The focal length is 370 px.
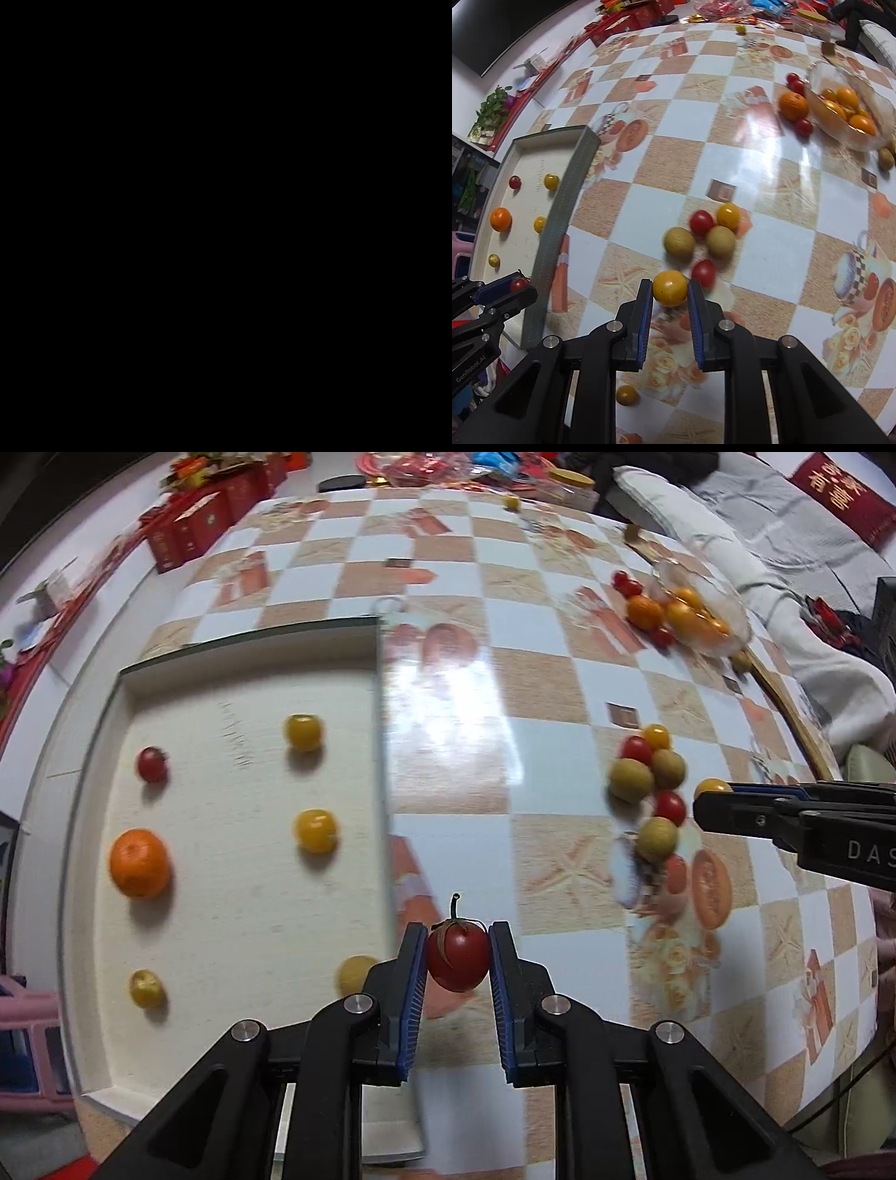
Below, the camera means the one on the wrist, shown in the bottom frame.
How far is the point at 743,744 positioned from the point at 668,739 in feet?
0.383

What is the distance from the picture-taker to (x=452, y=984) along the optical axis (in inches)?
4.19

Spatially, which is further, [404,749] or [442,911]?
[404,749]

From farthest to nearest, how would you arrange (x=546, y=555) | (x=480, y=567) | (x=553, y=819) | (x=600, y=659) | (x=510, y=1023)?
(x=546, y=555), (x=480, y=567), (x=600, y=659), (x=553, y=819), (x=510, y=1023)

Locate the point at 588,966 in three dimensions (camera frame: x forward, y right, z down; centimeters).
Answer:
(17.5, 7.4, 7.8)

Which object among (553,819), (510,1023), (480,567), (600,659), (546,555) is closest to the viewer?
(510,1023)

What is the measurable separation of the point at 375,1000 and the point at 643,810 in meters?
0.200

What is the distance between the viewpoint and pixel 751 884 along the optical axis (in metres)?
0.199

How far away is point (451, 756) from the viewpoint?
0.703 feet

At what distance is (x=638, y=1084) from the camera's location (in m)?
0.057

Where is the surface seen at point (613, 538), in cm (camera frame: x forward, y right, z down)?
(37.6, 22.6, -39.5)

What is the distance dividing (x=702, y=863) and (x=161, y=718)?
15.29 inches

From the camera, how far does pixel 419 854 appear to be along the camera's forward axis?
0.627 feet

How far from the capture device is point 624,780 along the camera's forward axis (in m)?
0.197

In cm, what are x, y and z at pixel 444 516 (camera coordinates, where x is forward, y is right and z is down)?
(34.4, -0.8, -36.3)

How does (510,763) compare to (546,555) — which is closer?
(510,763)

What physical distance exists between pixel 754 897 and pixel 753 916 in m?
0.014

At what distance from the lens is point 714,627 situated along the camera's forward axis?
23.7 cm

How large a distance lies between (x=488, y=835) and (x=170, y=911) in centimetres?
18.5

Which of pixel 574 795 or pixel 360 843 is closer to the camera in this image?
pixel 360 843

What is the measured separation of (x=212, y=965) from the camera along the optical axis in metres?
0.153

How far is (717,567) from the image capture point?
397 mm

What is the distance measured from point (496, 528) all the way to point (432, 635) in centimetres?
23.3
